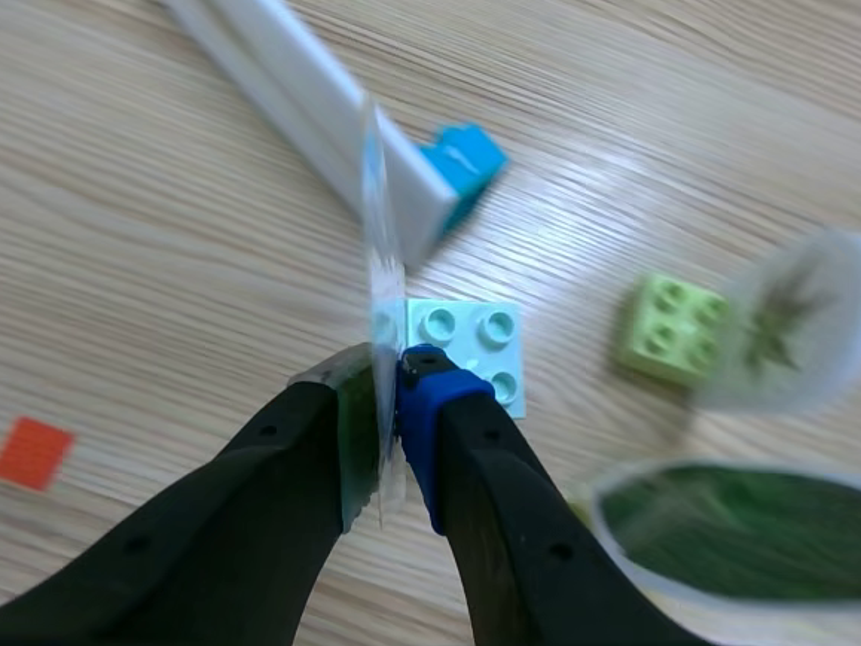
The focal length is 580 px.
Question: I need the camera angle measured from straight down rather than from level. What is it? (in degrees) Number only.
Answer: 15

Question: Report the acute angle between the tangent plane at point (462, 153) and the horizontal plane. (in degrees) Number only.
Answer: 5

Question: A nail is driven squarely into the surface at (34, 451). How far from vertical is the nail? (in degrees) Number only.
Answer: 0

